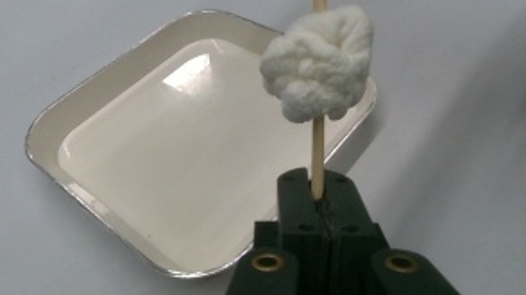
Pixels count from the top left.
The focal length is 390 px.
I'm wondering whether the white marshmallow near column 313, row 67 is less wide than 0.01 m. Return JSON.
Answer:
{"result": false}
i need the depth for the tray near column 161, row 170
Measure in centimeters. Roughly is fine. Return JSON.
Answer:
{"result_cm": 20}
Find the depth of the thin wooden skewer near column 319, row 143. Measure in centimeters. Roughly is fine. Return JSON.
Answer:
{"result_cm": 10}
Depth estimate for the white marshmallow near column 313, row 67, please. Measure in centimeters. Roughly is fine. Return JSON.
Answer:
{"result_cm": 9}
